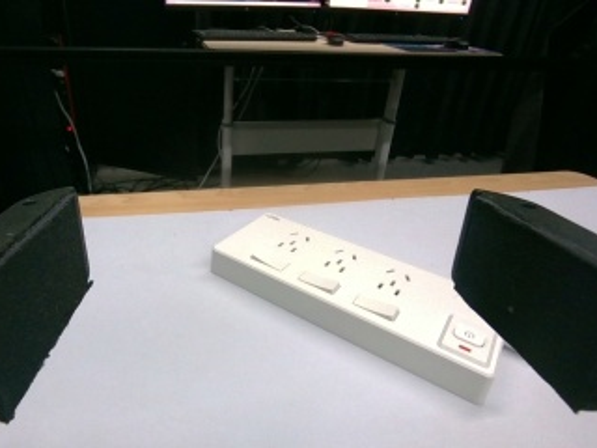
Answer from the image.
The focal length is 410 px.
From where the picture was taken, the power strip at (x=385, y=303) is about 28.5 cm away.
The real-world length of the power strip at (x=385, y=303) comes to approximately 21.2 cm.
